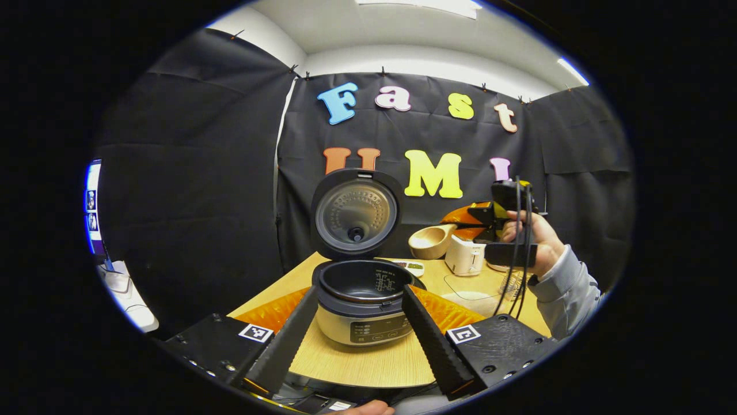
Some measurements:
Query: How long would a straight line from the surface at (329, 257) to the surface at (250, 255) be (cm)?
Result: 67.6 cm
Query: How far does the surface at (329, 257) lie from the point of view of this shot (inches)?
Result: 17.4 in
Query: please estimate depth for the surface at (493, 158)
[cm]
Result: 93.8 cm
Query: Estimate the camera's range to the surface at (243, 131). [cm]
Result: 72.3 cm
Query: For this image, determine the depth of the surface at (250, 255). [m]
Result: 0.823 m
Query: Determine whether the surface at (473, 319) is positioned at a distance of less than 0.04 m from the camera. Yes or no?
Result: no
